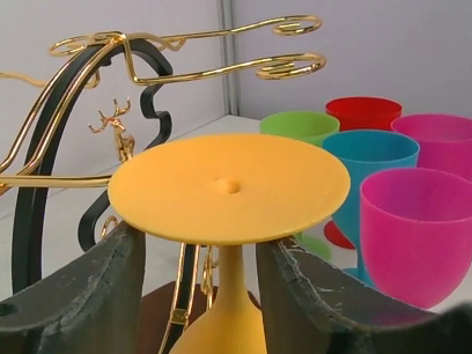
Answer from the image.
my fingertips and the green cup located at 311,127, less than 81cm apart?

Yes.

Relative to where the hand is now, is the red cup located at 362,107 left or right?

Right.

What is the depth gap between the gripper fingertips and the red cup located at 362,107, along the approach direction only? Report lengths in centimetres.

31.8cm.

